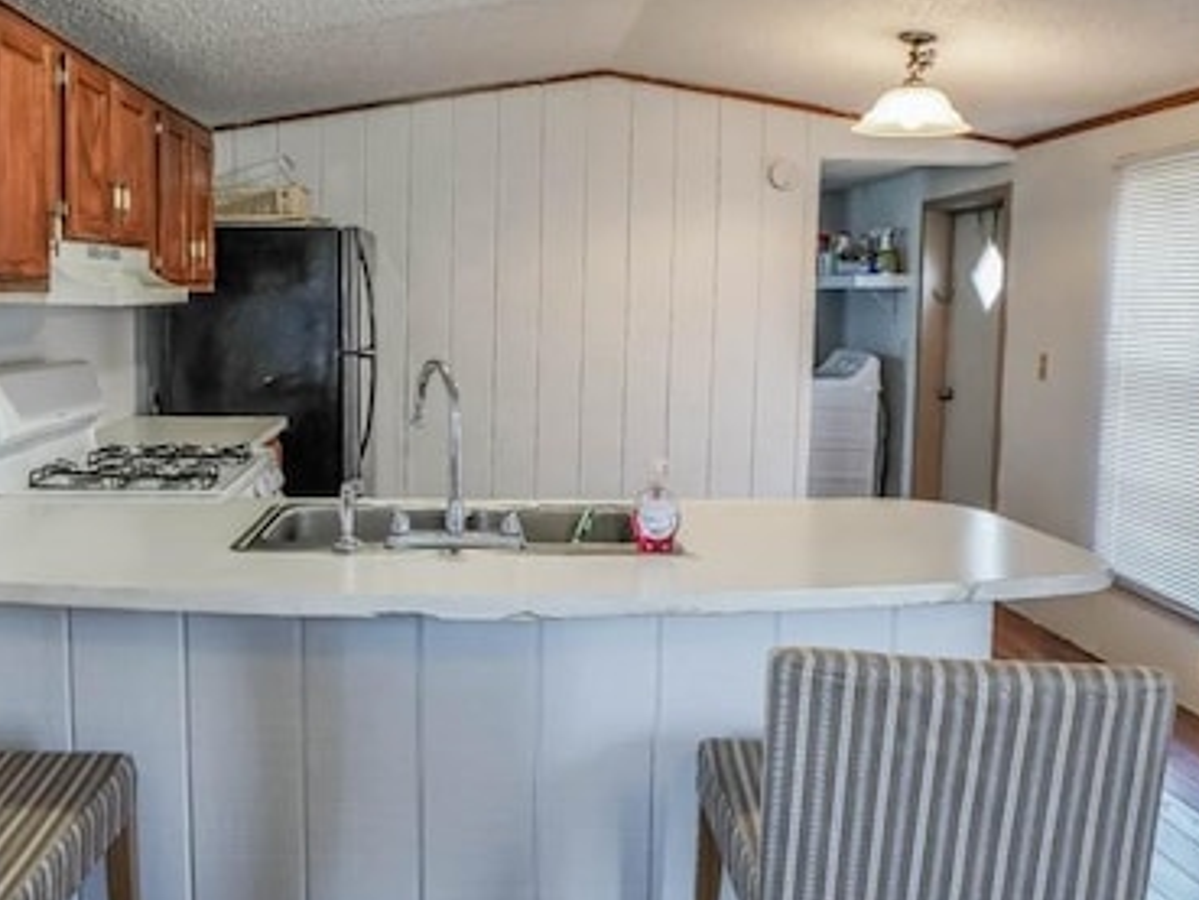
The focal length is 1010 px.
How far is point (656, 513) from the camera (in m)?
1.833
